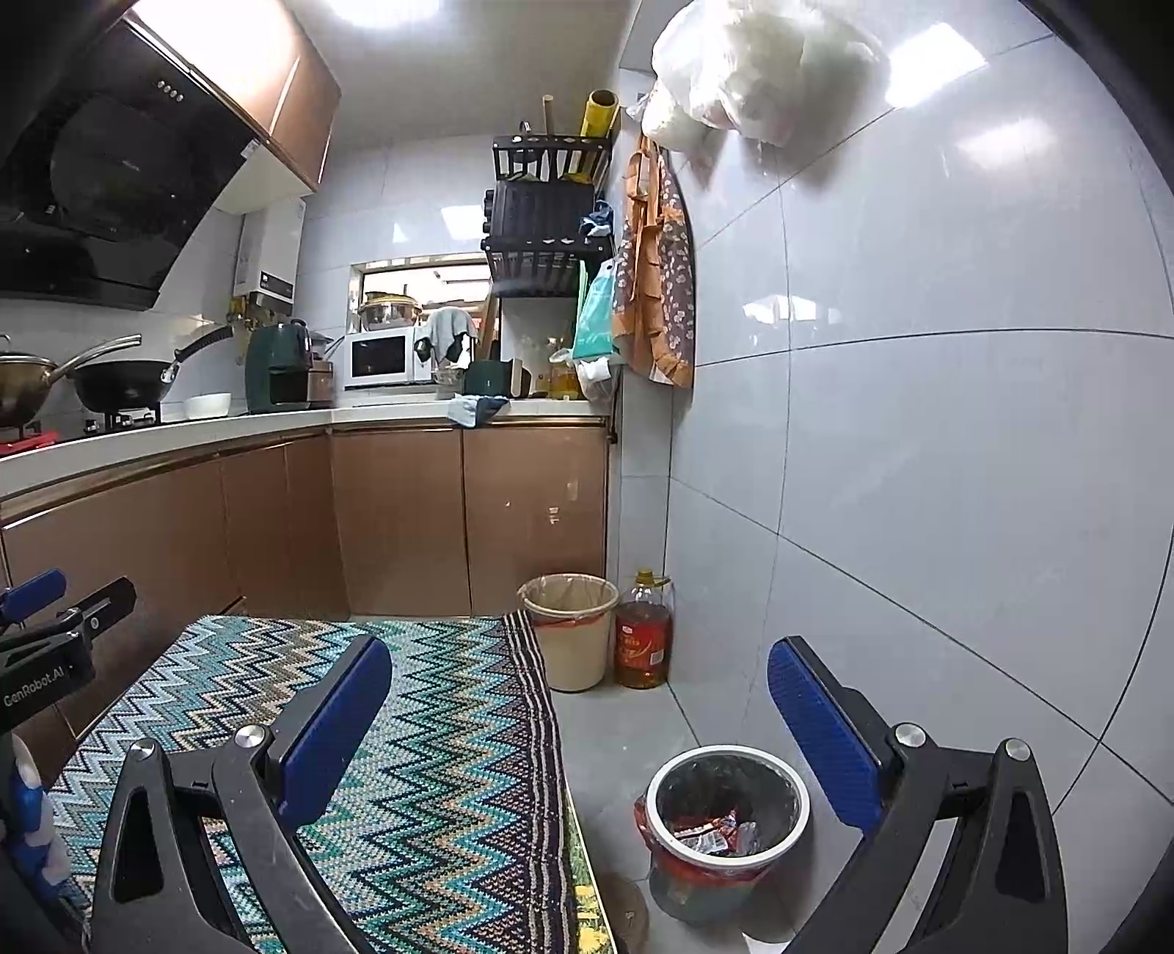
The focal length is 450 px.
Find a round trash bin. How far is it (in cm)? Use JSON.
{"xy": [577, 630], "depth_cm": 115.2}
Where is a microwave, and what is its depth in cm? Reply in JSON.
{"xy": [376, 359], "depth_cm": 172.2}
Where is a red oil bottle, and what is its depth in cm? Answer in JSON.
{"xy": [646, 607], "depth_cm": 122.1}
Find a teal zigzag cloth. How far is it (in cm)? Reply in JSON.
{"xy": [438, 842], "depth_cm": 27.7}
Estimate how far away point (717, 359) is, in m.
0.89
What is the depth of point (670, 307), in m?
1.00
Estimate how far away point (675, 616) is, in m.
1.21
